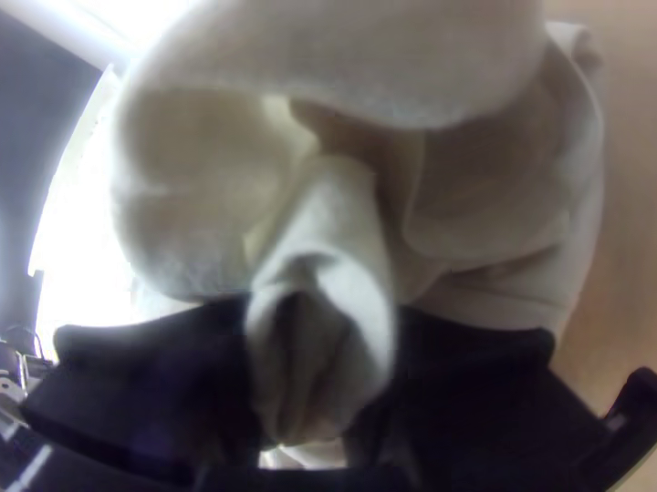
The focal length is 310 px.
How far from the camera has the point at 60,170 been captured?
19.08 inches

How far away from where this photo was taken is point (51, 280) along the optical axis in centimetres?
42.1

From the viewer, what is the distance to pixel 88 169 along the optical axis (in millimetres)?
418

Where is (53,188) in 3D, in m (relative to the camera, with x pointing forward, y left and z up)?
(0.479, 0.599, 0.106)

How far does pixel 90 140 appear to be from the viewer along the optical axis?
0.482 meters

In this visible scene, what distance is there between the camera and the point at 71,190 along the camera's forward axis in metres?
0.465

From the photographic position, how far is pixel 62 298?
1.157 feet

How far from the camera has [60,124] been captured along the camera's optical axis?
3.229 ft

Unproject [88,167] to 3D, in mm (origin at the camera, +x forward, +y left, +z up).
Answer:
(421, 421, 127)

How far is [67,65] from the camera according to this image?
912 millimetres

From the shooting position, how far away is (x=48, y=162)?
3.181 ft
